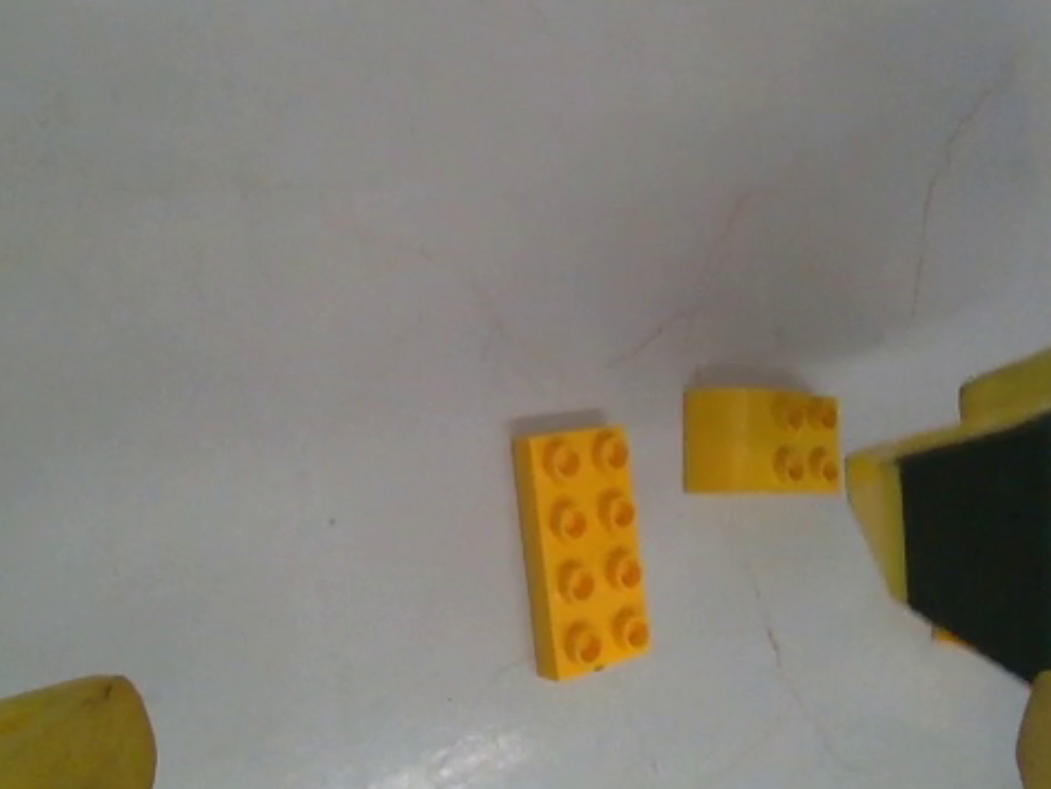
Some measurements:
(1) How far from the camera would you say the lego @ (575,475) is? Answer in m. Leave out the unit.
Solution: 0.225
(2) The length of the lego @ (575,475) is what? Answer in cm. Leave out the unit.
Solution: 6.2
